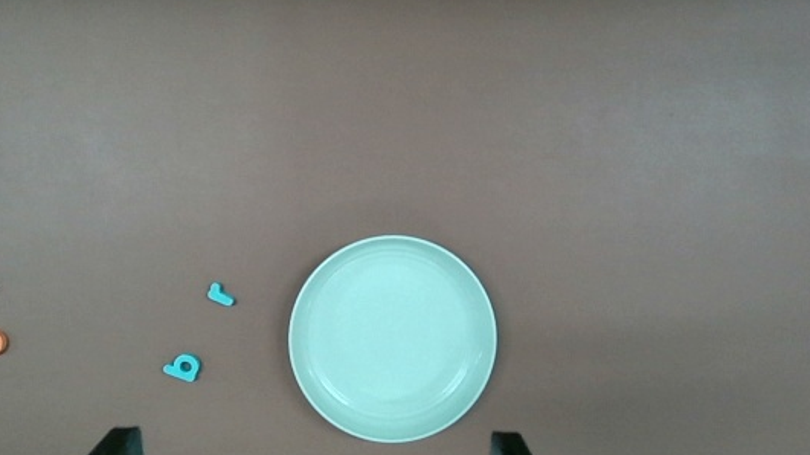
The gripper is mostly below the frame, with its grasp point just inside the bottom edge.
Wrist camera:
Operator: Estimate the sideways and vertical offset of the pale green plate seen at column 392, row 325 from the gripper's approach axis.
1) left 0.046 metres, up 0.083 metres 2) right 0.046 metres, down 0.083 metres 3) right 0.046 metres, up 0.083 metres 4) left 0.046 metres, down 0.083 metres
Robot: 2) right 0.046 metres, down 0.083 metres
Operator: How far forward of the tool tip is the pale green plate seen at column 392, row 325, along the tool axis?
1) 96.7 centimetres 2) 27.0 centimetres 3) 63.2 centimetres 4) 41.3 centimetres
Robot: 4) 41.3 centimetres
